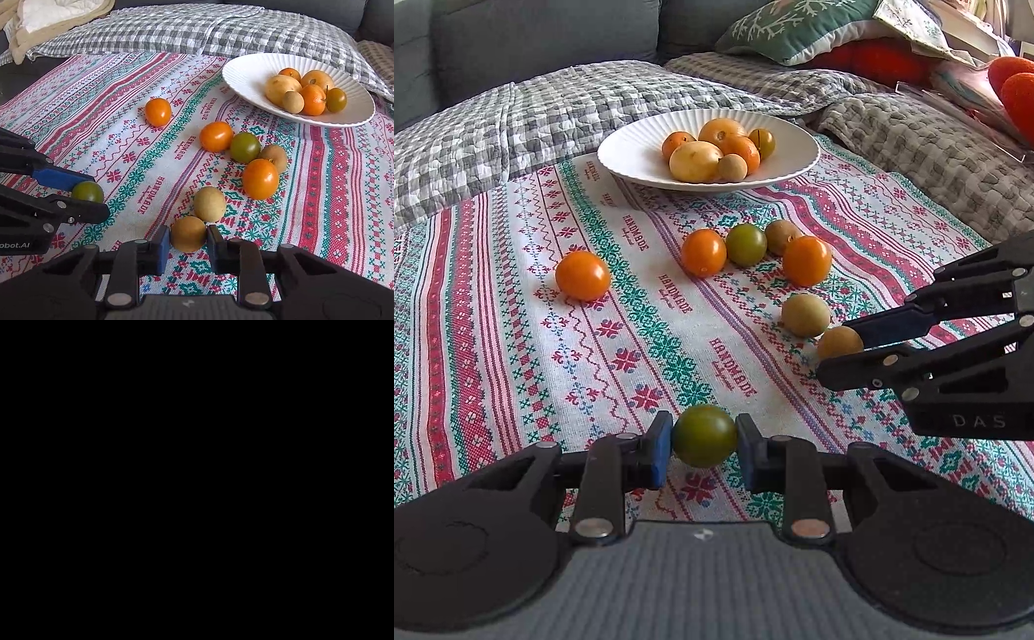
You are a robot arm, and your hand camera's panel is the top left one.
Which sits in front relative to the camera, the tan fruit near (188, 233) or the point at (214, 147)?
The tan fruit near (188, 233)

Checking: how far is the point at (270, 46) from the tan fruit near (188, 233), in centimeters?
38.7 cm

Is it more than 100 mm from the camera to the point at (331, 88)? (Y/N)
Y

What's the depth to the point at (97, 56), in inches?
20.7 in

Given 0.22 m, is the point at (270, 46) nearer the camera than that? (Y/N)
N

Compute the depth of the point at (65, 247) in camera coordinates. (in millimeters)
160 mm

